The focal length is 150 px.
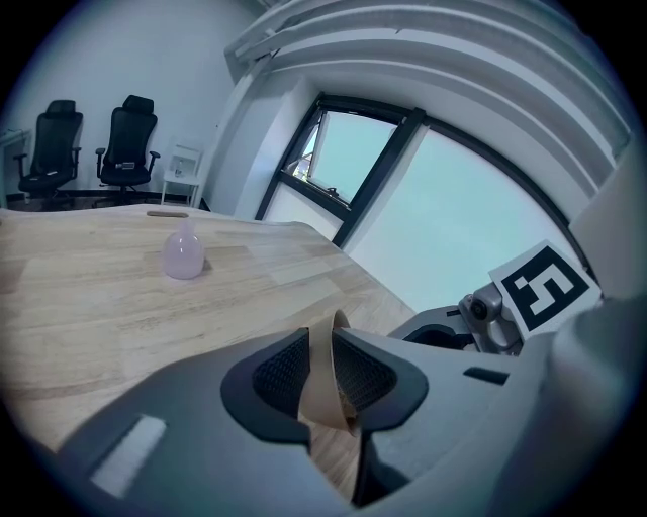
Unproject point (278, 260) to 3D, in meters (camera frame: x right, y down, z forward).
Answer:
(-0.125, 0.014, 0.423)

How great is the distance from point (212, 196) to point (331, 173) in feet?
4.935

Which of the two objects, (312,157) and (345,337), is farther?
(312,157)

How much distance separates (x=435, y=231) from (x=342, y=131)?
116.8 cm

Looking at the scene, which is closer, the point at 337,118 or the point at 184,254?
the point at 184,254

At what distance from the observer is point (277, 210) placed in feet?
4.921

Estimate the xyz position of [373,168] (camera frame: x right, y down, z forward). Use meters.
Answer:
(0.341, -0.585, 0.917)

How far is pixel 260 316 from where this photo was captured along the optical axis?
0.242 m

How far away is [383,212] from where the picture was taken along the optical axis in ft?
3.271

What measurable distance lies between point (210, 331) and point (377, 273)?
1046 mm

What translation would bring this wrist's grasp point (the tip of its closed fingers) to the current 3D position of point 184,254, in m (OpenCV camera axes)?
(-0.235, -0.053, 0.092)

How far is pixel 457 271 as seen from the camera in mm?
781

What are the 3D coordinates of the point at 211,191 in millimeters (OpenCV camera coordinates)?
(-1444, -833, 1653)

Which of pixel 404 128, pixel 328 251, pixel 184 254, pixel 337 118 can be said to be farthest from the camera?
pixel 337 118

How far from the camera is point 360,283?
1.907 feet

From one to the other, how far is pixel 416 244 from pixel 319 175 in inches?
46.48

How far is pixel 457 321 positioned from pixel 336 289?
1.162 feet

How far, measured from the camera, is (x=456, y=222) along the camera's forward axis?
0.762 m

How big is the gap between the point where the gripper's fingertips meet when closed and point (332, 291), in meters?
0.325

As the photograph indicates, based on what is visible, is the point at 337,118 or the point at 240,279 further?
the point at 337,118

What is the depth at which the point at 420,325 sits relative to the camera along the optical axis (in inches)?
5.06

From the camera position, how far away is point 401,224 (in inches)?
37.18

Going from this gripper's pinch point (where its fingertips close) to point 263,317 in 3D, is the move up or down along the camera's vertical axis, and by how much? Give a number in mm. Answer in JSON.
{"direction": "down", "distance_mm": 55}

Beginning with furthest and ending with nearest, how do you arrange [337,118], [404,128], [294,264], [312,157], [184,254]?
[312,157], [337,118], [404,128], [294,264], [184,254]

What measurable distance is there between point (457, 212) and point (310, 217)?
3.561 ft

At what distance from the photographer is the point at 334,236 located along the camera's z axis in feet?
3.858

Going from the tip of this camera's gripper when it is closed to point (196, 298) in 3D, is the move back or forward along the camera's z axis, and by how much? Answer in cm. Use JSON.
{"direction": "forward", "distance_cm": 8.9}
